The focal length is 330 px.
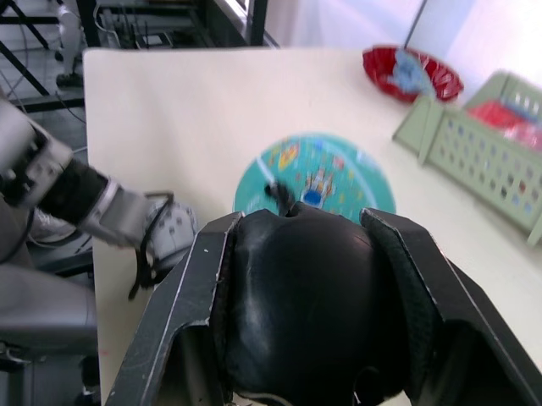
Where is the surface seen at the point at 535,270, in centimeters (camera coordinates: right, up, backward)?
(37.3, -9.9, -45.6)

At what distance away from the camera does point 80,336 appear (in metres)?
0.50

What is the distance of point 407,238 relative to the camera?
70 mm

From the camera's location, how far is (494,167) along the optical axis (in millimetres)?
491

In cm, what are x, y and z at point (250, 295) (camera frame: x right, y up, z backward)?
(-0.4, -1.9, -6.6)

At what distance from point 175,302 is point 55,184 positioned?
295 millimetres

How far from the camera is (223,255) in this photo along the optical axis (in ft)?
0.23

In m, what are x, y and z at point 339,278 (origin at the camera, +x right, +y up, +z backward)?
(0.014, -0.016, -0.068)

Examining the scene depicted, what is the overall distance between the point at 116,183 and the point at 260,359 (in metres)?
0.31

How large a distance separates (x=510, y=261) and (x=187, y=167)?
18.98 inches

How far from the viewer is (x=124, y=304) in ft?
1.13

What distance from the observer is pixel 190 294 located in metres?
0.06

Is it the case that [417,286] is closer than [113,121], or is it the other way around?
[417,286]

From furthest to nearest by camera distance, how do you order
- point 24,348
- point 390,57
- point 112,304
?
point 390,57 → point 24,348 → point 112,304

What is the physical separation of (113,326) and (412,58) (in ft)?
2.64

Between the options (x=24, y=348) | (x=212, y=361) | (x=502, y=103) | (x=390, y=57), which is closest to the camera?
(x=212, y=361)

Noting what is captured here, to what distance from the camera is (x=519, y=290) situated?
42.9cm

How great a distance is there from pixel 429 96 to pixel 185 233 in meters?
0.44

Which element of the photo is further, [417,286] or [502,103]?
[502,103]

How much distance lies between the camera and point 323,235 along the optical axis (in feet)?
0.24

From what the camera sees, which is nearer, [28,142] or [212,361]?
[212,361]

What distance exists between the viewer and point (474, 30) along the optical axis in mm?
782

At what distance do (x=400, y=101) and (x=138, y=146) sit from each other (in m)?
0.55
